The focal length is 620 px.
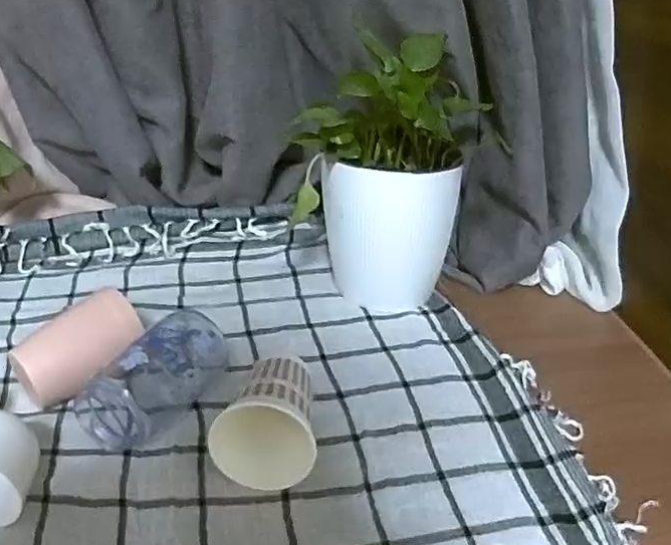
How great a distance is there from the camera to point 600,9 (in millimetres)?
584

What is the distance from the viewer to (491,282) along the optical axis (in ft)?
2.258

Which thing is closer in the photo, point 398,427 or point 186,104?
point 398,427

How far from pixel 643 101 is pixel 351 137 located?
12.73 inches

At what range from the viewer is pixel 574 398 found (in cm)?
53.5

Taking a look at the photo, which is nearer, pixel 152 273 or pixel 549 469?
pixel 549 469

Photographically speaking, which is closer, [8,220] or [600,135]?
[600,135]

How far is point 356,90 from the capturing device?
52.6cm

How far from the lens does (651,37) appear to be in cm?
55.1

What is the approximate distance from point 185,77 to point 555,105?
40.3 centimetres

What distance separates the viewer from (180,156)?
71.1 cm

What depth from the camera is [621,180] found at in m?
0.637

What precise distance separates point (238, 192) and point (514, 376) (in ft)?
1.274

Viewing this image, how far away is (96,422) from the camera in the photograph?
421 mm

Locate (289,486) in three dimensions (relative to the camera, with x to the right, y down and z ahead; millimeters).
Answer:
(-29, 148, 414)

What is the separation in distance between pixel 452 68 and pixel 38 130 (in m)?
0.501

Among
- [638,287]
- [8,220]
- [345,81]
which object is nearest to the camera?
[345,81]

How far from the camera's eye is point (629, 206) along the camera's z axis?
2.094 feet

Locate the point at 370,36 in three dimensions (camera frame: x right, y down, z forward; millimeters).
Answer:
(43, -238, 597)

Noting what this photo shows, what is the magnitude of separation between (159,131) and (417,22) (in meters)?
0.317

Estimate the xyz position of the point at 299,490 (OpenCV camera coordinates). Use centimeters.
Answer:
(-2.2, 15.2, 41.7)

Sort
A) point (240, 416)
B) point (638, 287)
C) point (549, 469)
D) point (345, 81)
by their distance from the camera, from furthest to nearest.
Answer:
point (638, 287)
point (345, 81)
point (549, 469)
point (240, 416)

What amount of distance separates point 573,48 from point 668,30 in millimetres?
107
